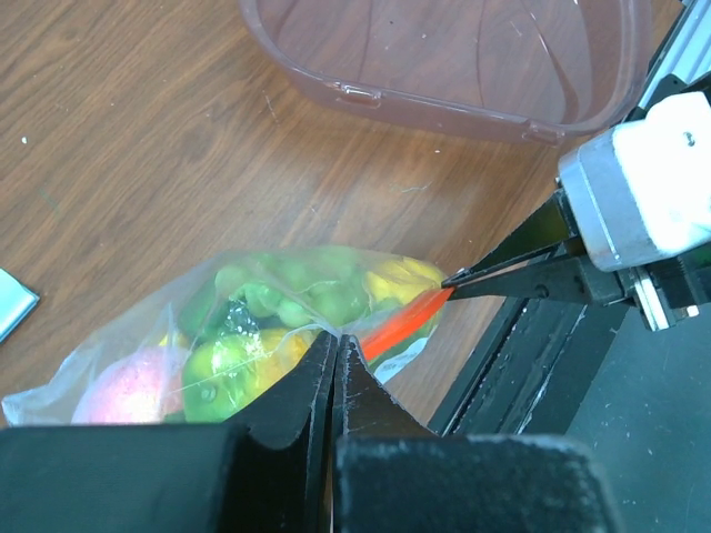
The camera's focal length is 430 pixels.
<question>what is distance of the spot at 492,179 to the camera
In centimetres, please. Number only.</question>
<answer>50.9</answer>
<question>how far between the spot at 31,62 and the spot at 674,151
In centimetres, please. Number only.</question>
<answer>55.3</answer>
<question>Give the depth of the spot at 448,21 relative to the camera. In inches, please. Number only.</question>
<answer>21.0</answer>
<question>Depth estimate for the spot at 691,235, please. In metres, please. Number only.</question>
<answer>0.119</answer>
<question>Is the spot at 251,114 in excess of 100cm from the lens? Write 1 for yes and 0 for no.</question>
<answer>0</answer>
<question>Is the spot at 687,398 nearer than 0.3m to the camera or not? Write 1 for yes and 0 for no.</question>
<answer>0</answer>
